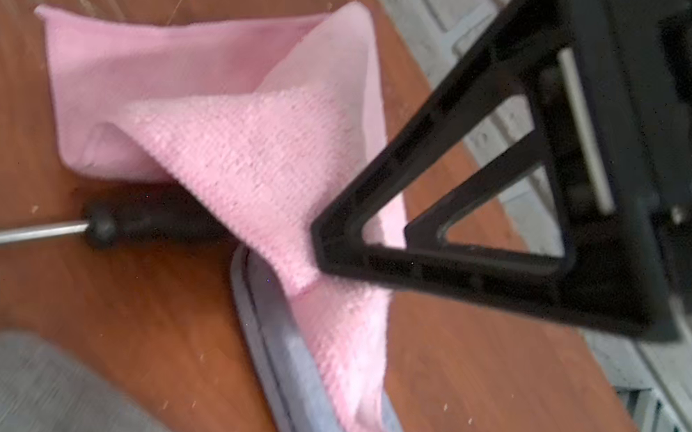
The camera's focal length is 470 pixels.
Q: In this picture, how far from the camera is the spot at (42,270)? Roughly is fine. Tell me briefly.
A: I'd say 169 mm.
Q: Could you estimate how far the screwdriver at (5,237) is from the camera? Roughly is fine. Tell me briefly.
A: About 161 mm.
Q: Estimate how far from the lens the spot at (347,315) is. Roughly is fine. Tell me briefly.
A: Close to 161 mm.
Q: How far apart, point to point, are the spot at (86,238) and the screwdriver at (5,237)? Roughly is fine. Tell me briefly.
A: Around 32 mm.
